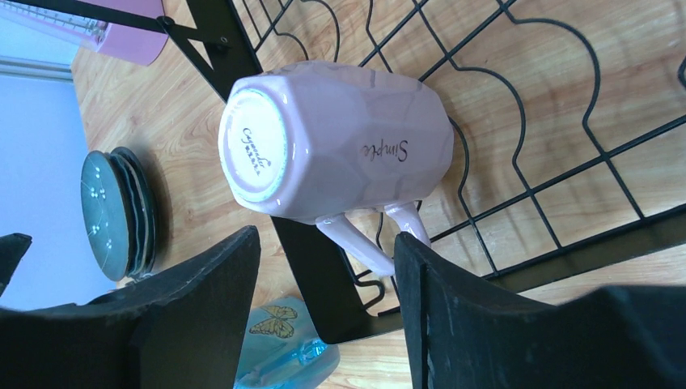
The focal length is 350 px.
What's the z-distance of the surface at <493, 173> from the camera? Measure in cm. 21.3 cm.
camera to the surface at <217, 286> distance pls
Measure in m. 0.098 m.
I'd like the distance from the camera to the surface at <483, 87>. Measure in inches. 8.3 in.
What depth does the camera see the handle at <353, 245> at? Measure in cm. 17.2 cm.
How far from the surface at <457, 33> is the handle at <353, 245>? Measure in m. 0.150 m.
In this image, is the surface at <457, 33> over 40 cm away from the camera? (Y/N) N.
